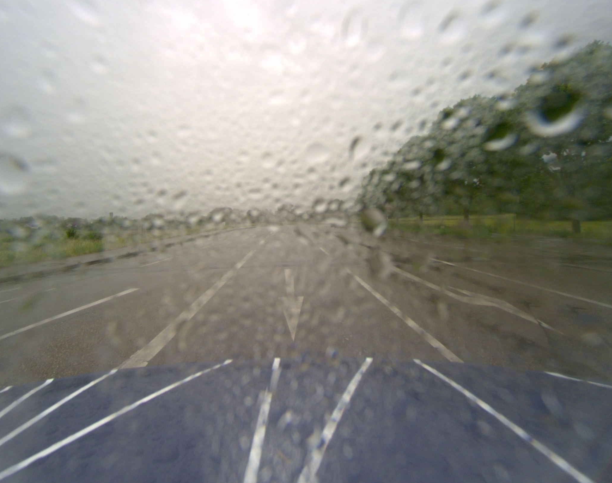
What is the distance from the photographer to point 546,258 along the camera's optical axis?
36.7 ft

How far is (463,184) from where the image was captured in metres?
30.5

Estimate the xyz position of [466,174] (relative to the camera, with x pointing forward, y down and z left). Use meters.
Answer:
(23.70, -5.63, -13.01)

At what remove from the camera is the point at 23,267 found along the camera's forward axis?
996 centimetres

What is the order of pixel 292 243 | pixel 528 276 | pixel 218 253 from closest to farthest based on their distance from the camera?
pixel 528 276 < pixel 218 253 < pixel 292 243

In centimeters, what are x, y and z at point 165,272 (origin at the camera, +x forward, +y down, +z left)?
(896, 104, 485)

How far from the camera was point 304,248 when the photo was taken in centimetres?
1512

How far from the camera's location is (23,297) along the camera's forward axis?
6367 millimetres

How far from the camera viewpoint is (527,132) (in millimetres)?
16940

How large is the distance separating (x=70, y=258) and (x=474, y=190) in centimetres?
3173

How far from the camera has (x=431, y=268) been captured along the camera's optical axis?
8748 millimetres

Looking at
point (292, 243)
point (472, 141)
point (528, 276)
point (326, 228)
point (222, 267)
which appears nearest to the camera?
point (528, 276)

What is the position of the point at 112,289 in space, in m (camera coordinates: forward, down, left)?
(6.91, 1.30, 5.25)

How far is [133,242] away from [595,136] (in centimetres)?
2808

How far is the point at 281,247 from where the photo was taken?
1566 centimetres

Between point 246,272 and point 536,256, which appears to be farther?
point 536,256

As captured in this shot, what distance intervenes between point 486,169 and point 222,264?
74.7 ft

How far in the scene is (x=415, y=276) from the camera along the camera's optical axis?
7814mm

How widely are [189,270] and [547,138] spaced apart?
787 inches

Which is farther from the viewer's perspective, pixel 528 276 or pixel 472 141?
pixel 472 141

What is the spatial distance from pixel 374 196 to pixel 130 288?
166ft

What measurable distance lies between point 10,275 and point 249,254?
8793 millimetres

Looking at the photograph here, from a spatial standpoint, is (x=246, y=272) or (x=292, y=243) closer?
(x=246, y=272)
